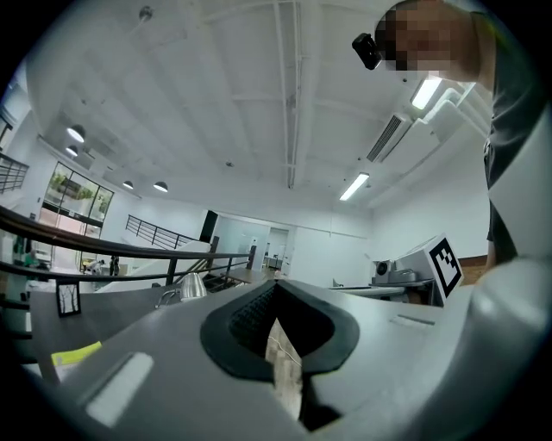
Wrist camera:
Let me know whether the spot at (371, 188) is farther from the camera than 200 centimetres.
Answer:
Yes.
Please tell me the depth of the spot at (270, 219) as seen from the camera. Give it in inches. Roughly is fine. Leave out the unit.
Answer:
164
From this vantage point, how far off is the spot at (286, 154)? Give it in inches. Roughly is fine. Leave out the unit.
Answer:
111
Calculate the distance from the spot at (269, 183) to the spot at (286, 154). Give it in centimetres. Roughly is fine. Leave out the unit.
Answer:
169
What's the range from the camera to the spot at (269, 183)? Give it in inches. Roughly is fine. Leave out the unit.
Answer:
174
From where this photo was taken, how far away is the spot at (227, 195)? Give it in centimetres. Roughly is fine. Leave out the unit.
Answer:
446
